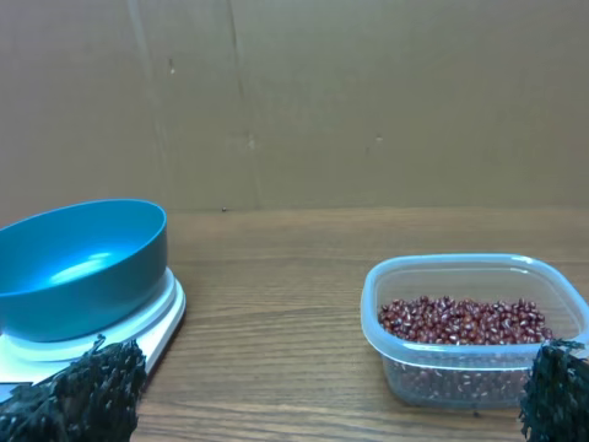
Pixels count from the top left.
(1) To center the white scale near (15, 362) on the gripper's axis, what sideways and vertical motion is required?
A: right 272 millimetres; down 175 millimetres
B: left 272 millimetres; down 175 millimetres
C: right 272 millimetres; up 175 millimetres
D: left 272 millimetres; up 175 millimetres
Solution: B: left 272 millimetres; down 175 millimetres
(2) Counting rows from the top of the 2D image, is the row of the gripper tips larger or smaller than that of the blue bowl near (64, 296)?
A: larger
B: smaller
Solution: A: larger
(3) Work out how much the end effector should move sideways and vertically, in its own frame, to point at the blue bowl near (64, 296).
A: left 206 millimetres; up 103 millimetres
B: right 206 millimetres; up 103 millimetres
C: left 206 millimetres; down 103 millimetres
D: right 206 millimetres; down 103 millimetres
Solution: C: left 206 millimetres; down 103 millimetres
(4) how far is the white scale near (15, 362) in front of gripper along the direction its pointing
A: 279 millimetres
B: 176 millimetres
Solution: B: 176 millimetres
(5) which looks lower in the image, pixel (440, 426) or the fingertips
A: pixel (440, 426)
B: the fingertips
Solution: A: pixel (440, 426)
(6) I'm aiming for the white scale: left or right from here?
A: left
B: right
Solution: A: left
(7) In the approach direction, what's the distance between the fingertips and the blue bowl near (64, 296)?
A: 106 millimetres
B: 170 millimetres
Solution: B: 170 millimetres
